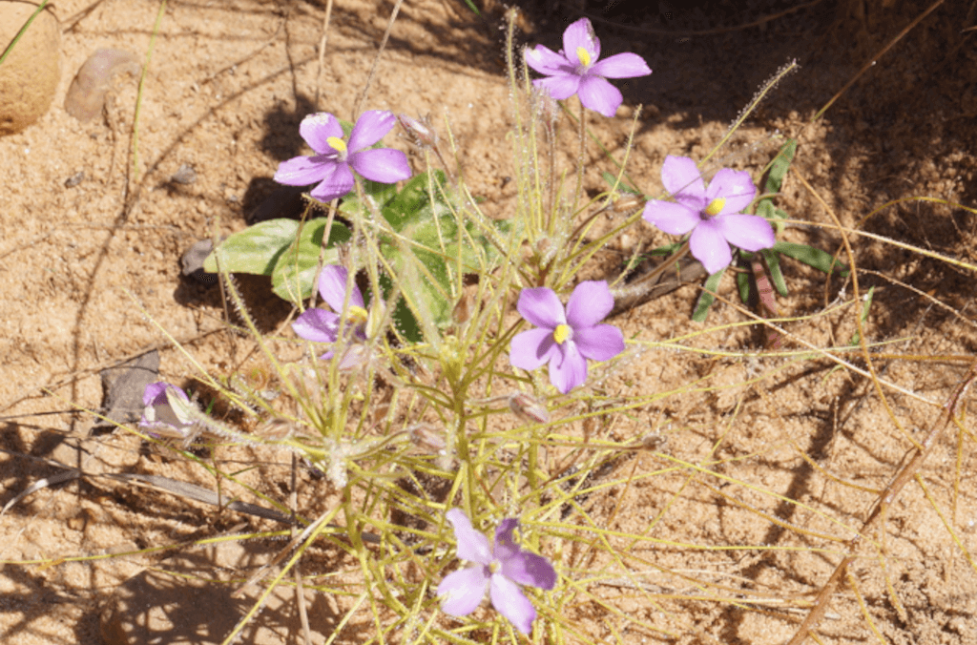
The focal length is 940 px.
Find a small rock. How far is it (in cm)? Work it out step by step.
Position in the image: (127, 388)
Opposite edges: (103, 427), (153, 350)
Size in pixels = √((153 − 103)² + (427 − 350)²) = 92 px
Actual size ≈ 2.2 cm
Distance from the camera = focal length × actual size ÷ size in pixels = 940 × 2.2 ÷ 92 = 22.5 cm
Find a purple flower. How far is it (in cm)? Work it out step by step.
Position in the image: (343, 156)
Opposite edges: (275, 173), (405, 155)
Size in pixels = √((405 − 275)² + (173 − 155)²) = 131 px
Actual size ≈ 2.4 cm
Distance from the camera = focal length × actual size ÷ size in pixels = 940 × 2.4 ÷ 131 = 17.2 cm
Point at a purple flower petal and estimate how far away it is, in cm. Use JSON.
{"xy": [672, 217], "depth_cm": 15.7}
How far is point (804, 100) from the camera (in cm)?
25.8
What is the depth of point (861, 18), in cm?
25.5
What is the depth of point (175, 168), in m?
0.24
